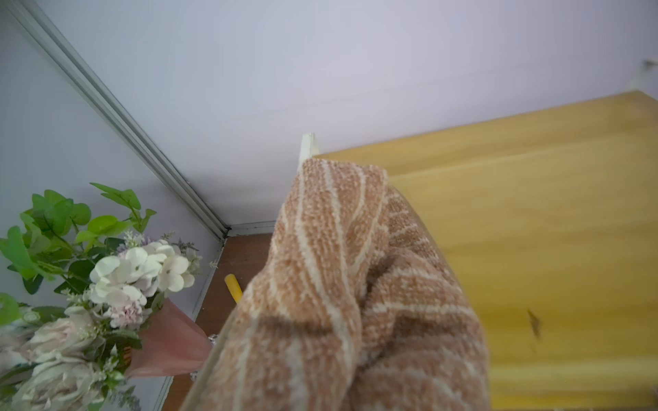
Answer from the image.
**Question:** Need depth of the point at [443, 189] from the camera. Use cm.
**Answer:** 16.4cm

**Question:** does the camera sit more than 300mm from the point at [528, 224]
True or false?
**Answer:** false

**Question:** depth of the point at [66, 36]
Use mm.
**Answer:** 359mm

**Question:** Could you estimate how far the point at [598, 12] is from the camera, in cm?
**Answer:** 30.4cm

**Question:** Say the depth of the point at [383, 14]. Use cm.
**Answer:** 33.0cm

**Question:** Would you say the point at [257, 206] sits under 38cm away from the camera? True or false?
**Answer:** false

